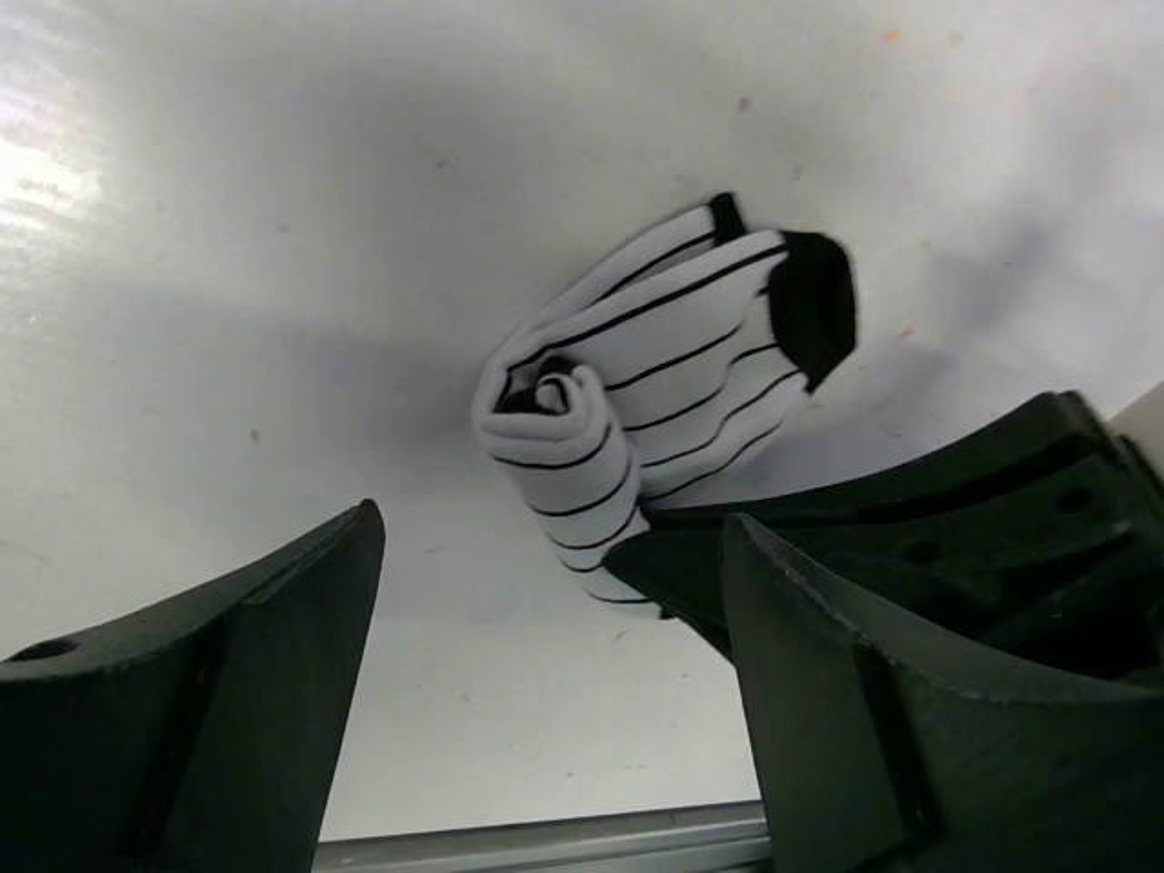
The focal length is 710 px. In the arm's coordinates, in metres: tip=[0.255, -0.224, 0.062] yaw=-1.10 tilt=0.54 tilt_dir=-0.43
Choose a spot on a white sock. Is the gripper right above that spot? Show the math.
White sock: at (657, 401)
Going straight down, the gripper lands at: (500, 448)
Offset right in the picture ≈ 0.048 m
Offset up in the picture ≈ -0.001 m
Picture right, in the arm's axes = (cos(yaw), sin(yaw)) = (cos(-1.10), sin(-1.10)) = (0.454, -0.891)
Picture up, in the arm's axes = (-sin(yaw), cos(yaw)) = (0.891, 0.454)
Move = offset right × picture right + offset up × picture up = 0.048 × (0.454, -0.891) + (-0.001) × (0.891, 0.454) = (0.021, -0.043) m
New position = tip + move = (0.255, -0.224) + (0.021, -0.043) = (0.276, -0.267) m
Distance to move = √(0.021² + (-0.043)²) = 0.048 m
Lined up (within 0.02 m)? 0.048 ≥ 0.02, so no
